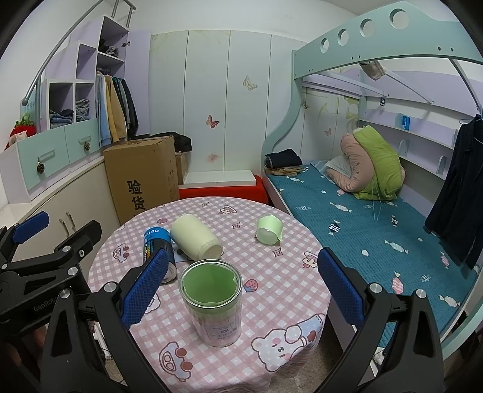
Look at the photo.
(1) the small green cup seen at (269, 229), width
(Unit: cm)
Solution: 6.0 cm.
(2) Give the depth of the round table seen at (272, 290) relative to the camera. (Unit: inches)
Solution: 12.3 in.
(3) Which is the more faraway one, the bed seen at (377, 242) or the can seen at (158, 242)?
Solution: The bed.
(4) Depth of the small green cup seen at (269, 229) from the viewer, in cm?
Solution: 40.8 cm.
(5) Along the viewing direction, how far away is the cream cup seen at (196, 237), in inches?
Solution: 13.7 in.
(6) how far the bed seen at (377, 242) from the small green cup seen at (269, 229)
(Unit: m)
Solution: 0.803 m.
